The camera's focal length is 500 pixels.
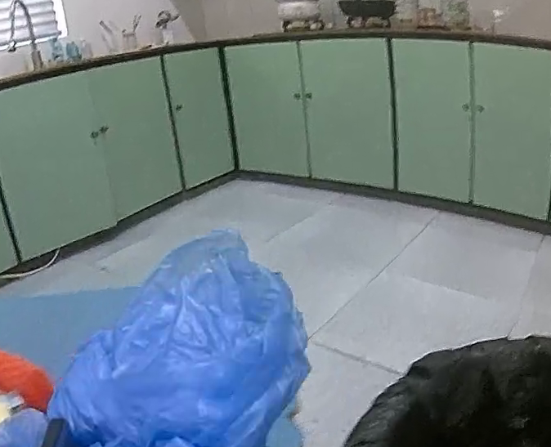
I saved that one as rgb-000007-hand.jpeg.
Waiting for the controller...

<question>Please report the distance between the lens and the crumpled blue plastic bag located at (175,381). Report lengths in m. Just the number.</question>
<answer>0.10</answer>
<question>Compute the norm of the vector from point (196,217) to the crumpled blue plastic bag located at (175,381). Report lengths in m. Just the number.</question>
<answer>2.14</answer>
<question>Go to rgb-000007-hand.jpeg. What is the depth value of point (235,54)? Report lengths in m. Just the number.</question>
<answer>2.49</answer>
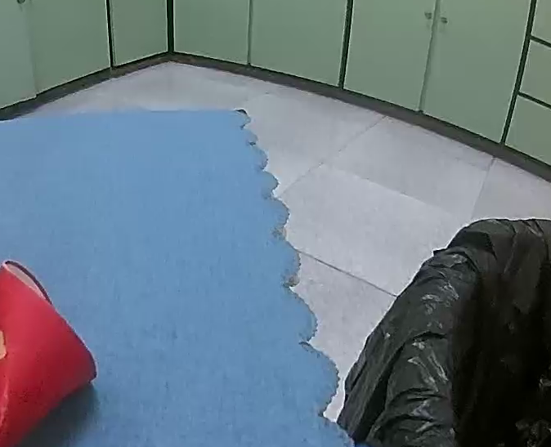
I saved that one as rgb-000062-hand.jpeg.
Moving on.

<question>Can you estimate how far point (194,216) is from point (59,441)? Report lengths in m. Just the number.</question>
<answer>0.15</answer>
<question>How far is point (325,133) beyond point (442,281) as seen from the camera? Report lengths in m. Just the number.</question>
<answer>1.56</answer>
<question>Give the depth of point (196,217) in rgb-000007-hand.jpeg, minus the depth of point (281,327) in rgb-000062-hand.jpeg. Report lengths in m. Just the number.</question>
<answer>2.01</answer>
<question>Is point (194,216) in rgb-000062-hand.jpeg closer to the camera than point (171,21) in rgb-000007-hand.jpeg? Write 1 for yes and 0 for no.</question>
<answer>1</answer>
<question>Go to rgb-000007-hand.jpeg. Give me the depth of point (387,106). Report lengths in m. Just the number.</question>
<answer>2.13</answer>
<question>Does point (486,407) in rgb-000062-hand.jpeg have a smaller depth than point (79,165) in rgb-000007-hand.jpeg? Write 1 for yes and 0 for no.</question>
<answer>1</answer>
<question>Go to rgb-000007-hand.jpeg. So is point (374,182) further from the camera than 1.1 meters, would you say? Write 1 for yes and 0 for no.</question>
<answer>1</answer>
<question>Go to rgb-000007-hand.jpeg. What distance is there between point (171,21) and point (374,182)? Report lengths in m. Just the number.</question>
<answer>1.59</answer>
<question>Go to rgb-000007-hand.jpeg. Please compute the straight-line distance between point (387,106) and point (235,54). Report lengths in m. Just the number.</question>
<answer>0.85</answer>
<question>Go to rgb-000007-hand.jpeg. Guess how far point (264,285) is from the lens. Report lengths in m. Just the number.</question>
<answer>0.13</answer>
